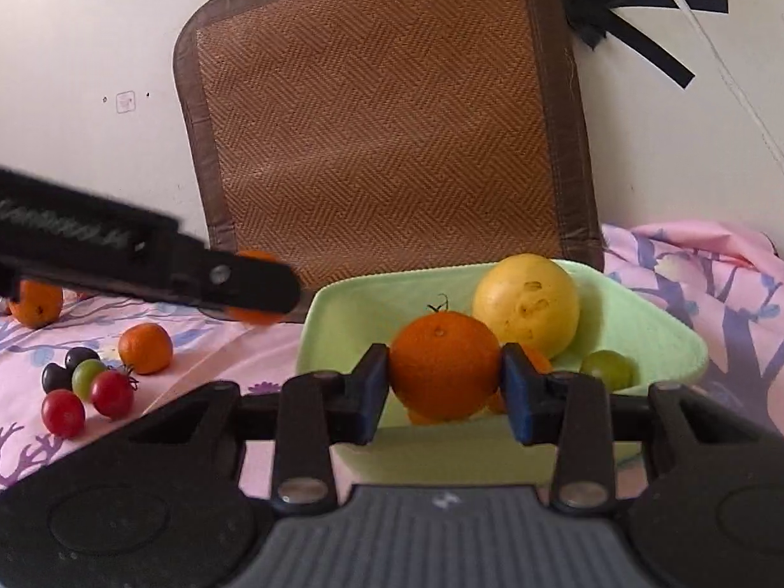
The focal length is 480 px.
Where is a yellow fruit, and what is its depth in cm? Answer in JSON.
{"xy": [527, 305], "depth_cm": 26.0}
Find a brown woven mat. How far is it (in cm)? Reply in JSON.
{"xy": [384, 120], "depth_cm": 41.4}
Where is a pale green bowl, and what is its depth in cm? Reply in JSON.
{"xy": [352, 305], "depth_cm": 29.3}
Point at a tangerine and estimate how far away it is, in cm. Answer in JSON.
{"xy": [444, 365], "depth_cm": 13.0}
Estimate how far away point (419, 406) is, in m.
0.131
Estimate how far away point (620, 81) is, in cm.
39.7
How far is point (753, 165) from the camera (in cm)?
39.9
